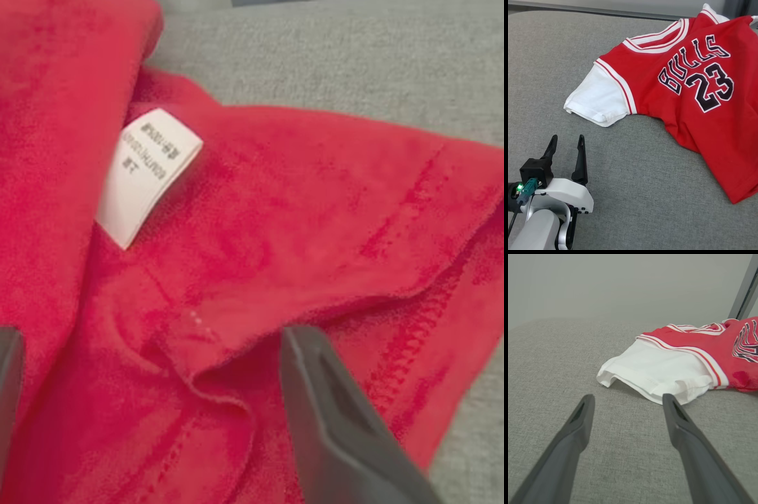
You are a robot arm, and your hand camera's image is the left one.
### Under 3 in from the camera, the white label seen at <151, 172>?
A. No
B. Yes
A.

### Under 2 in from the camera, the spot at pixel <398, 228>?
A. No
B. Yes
A.

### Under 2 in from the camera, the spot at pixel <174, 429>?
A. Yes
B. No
B.

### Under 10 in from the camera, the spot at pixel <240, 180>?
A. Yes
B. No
A.

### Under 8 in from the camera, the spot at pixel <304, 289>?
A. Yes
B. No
A.

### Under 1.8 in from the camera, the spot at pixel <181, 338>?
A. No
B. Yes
A.

